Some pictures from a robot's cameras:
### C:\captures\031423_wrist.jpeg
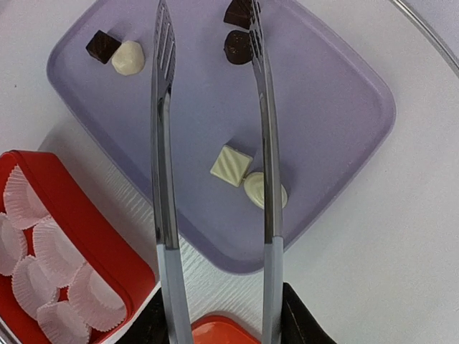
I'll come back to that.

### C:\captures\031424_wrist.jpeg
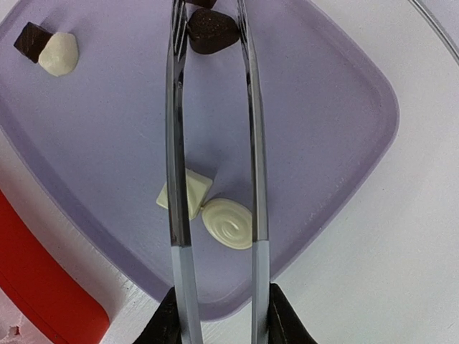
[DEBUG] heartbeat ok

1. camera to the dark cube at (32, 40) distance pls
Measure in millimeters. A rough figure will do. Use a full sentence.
The dark cube at (32, 40) sits 127 millimeters from the camera.
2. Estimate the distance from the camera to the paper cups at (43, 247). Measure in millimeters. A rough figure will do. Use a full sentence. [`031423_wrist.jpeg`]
The camera is separated from the paper cups at (43, 247) by 199 millimeters.
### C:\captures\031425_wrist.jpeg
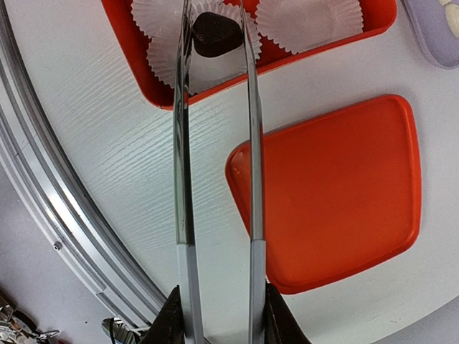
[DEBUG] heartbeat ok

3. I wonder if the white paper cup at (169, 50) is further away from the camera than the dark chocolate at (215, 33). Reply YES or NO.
YES
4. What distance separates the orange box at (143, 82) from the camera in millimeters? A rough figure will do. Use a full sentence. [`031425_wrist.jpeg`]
The depth of the orange box at (143, 82) is 147 millimeters.
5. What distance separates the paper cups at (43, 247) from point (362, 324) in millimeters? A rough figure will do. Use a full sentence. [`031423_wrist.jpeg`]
Going straight from the paper cups at (43, 247) to point (362, 324) covers 343 millimeters.
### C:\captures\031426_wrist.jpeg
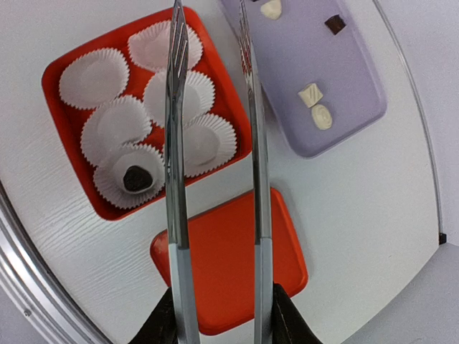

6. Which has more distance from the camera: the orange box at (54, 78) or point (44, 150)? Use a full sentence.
Measured from the camera, the farther of point (44, 150) and the orange box at (54, 78) is point (44, 150).
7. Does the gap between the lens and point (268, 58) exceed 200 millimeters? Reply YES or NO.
YES
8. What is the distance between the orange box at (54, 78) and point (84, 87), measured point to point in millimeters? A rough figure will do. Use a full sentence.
The actual distance between the orange box at (54, 78) and point (84, 87) is close to 42 millimeters.
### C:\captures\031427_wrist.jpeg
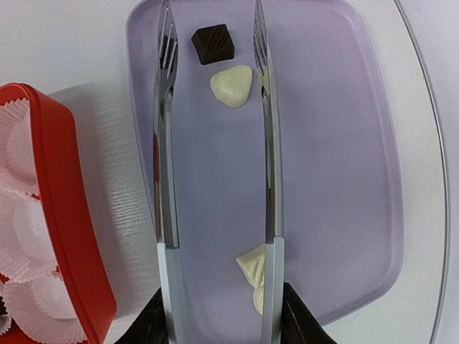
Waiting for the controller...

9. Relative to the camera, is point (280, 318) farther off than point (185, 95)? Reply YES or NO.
NO
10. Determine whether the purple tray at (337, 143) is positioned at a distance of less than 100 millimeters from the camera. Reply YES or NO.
NO
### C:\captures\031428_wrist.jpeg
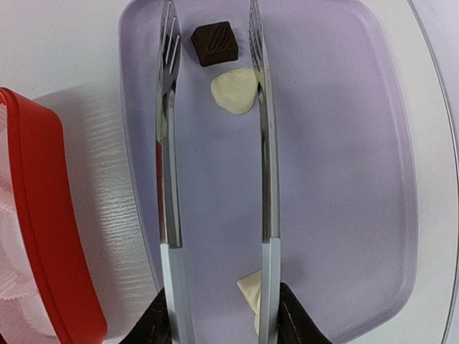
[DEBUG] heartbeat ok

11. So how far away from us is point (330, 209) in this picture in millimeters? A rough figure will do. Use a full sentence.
Along the camera's viewing axis, point (330, 209) is 169 millimeters out.
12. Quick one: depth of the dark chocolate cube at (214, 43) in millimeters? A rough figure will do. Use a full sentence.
The depth of the dark chocolate cube at (214, 43) is 144 millimeters.
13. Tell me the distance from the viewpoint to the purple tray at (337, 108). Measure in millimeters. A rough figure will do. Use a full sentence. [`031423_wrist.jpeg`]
In camera coordinates, the purple tray at (337, 108) has a depth of 194 millimeters.
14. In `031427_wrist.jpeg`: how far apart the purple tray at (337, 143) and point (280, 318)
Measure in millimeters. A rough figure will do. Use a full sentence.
Going straight from the purple tray at (337, 143) to point (280, 318) covers 161 millimeters.
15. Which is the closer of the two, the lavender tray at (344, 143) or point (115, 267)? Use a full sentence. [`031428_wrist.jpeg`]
Between the lavender tray at (344, 143) and point (115, 267), the one more in the foreground is point (115, 267).
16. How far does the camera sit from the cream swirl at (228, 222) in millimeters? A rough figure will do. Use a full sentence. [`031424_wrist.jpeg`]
The camera is separated from the cream swirl at (228, 222) by 143 millimeters.
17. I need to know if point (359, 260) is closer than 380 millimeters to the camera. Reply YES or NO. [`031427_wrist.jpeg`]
YES
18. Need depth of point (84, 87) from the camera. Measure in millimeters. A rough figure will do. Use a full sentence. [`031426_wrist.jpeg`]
The camera sees point (84, 87) at a depth of 250 millimeters.
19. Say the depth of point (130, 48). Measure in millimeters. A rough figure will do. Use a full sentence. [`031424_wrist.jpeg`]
The estimated depth of point (130, 48) from the camera is 145 millimeters.
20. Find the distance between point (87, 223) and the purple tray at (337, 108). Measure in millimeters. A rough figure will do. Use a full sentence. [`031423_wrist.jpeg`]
Point (87, 223) and the purple tray at (337, 108) are 235 millimeters apart.
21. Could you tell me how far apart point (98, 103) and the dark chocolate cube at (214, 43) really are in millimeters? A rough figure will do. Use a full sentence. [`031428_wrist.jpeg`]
Going straight from point (98, 103) to the dark chocolate cube at (214, 43) covers 87 millimeters.
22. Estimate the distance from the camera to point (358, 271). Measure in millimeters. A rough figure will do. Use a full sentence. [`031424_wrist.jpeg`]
From where the picture was taken, point (358, 271) is about 164 millimeters away.
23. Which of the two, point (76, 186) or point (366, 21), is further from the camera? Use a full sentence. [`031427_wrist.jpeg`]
For point (76, 186) versus point (366, 21), the deeper object is point (366, 21).
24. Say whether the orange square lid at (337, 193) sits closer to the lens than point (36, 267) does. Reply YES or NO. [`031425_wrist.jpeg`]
YES
